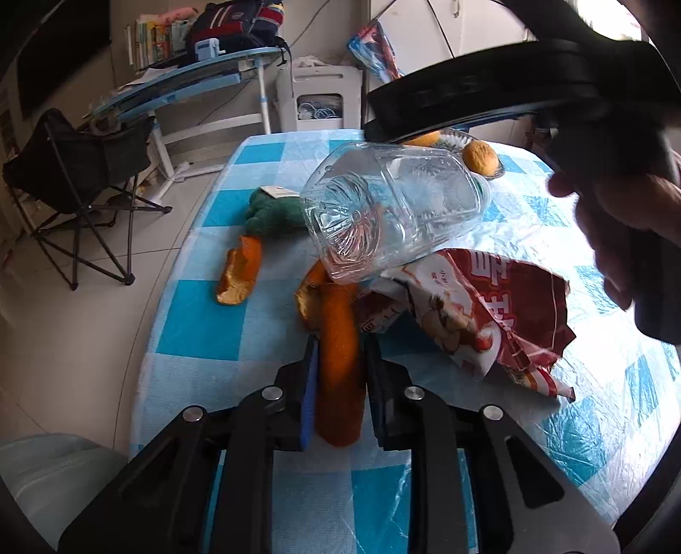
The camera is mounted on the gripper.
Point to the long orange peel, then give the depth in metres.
x=339, y=362, 0.105 m
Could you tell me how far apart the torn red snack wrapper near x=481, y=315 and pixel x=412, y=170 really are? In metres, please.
0.069
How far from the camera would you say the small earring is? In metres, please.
Not found.
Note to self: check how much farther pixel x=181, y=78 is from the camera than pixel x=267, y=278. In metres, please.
0.452
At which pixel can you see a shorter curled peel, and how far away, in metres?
x=241, y=277, 0.146 m
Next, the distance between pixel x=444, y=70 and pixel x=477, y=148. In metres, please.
0.235
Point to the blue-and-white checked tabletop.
x=238, y=324
